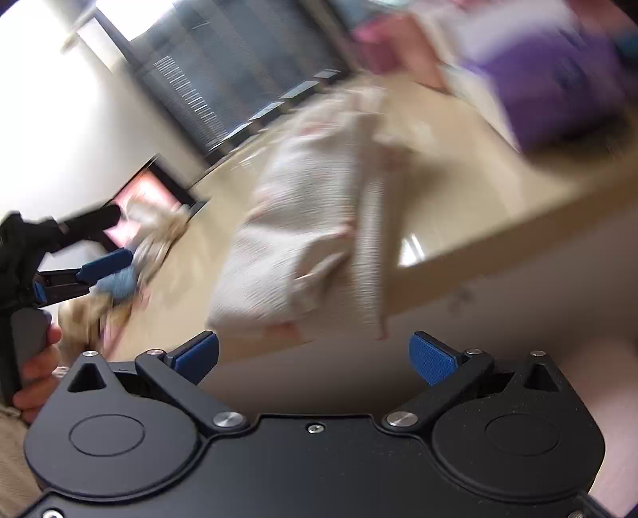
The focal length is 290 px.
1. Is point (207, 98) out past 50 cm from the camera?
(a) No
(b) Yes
b
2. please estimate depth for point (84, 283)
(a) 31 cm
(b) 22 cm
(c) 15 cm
b
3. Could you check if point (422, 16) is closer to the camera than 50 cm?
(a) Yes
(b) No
a
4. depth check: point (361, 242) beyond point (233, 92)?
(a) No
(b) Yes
a
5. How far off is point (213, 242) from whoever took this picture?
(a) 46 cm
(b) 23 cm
a
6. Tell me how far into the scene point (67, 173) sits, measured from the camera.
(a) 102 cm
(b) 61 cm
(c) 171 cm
b
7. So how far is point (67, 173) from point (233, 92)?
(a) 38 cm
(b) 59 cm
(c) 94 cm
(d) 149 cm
b
